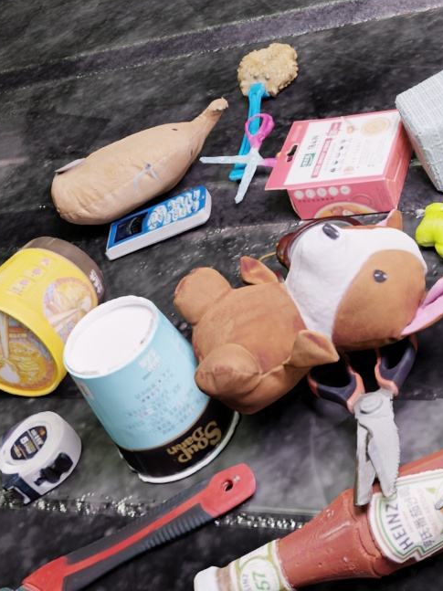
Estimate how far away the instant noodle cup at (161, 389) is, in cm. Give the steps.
Edges: (94, 307), (205, 466)
Physical size parallel to the image plane ≈ 15.1 cm
Size in pixels = √((205 - 94)² + (466 - 307)²) = 194 px
Focal length ≈ 840 px
Distance = focal length × physical size / size in pixels = 840 × 15.1 / 194 = 65.4 cm
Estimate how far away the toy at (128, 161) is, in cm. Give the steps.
Edges: (50, 187), (228, 105)
Physical size parallel to the image plane ≈ 22.0 cm
Size in pixels = √((228 - 50)² + (187 - 105)²) = 196 px
Distance = focal length × physical size / size in pixels = 840 × 22.0 / 196 = 94.3 cm
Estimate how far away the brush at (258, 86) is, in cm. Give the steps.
Edges: (296, 53), (229, 178)
Physical size parallel to the image plane ≈ 17.0 cm
Size in pixels = √((296 - 229)² + (178 - 53)²) = 142 px
Distance = focal length × physical size / size in pixels = 840 × 17.0 / 142 = 100.6 cm
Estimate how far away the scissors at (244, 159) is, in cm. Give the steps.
Edges: (209, 164), (267, 113)
Physical size parallel to the image plane ≈ 8.4 cm
Size in pixels = √((267 - 209)² + (164 - 113)²) = 77 px
Distance = focal length × physical size / size in pixels = 840 × 8.4 / 77 = 91.6 cm
